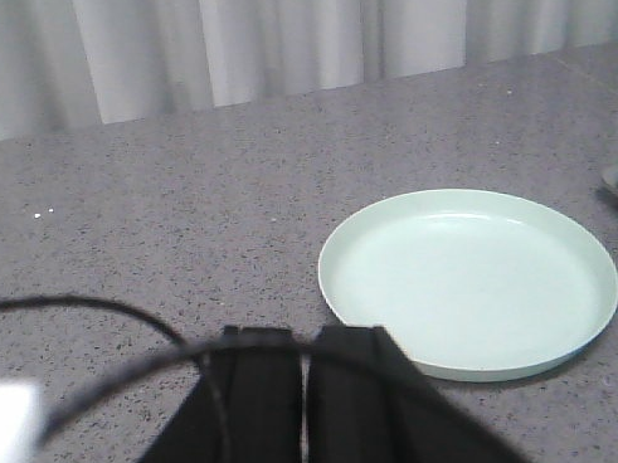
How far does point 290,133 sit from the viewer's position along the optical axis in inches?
24.78

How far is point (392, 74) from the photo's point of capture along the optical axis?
29.76 inches

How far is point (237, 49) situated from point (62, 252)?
0.315 metres

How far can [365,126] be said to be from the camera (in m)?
0.630

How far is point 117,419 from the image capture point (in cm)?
34.4

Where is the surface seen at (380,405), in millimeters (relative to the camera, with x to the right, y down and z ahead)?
(11, 26, 94)

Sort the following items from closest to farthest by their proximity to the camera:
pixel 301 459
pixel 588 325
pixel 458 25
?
pixel 301 459 < pixel 588 325 < pixel 458 25

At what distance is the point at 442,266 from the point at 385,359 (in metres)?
0.332

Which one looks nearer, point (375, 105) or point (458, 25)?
point (375, 105)

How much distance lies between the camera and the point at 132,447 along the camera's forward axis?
1.075 ft

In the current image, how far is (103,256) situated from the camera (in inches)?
18.82

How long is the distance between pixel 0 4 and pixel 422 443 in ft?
2.274

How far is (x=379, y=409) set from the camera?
93mm

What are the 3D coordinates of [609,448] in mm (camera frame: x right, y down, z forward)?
(145, 105, 302)

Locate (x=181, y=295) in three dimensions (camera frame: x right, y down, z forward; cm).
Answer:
(-8.8, 4.4, 42.9)

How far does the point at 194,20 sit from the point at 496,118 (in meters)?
0.339

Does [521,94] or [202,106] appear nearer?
[521,94]

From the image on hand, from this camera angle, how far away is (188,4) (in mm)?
667

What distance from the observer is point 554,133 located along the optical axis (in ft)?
1.896

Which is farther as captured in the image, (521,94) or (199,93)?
(199,93)

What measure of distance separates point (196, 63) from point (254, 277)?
1.178ft

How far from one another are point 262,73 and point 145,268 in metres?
0.342

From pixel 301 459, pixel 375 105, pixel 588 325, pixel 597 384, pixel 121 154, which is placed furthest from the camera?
pixel 375 105
